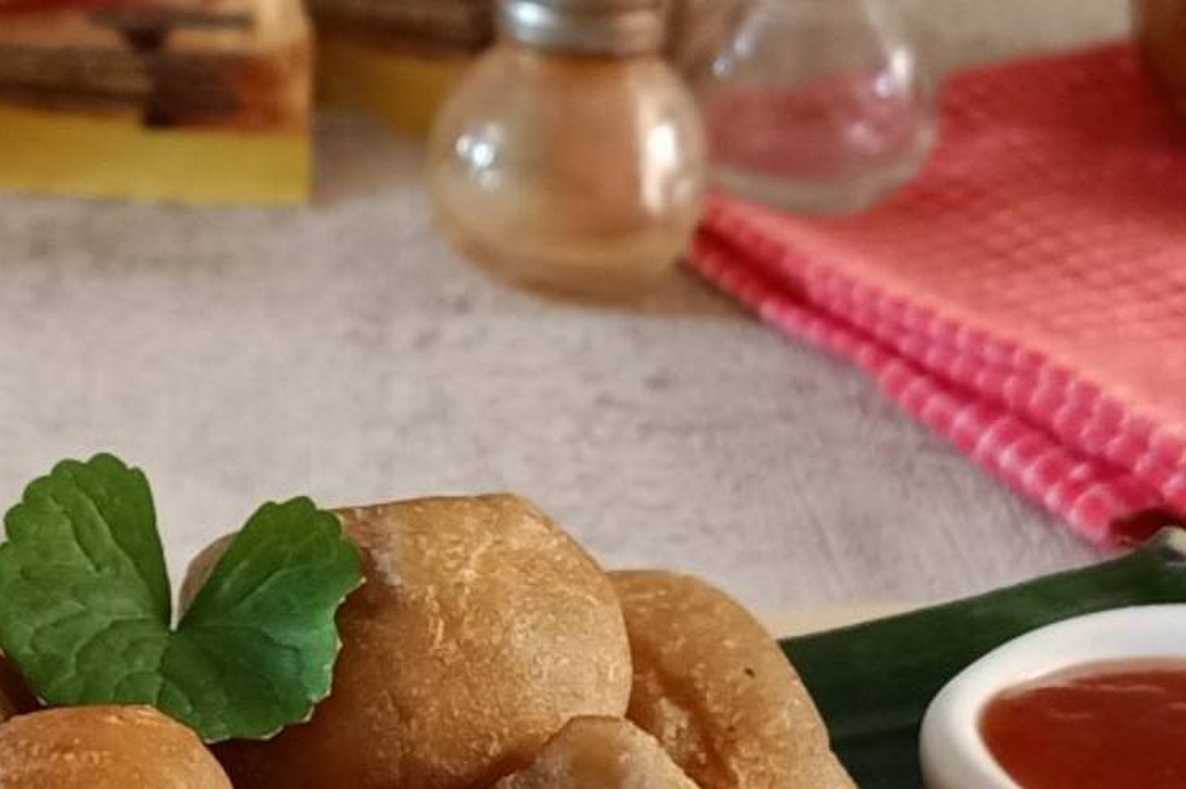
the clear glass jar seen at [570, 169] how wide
4.2 cm.
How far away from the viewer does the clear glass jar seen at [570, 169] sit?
50.9 cm.
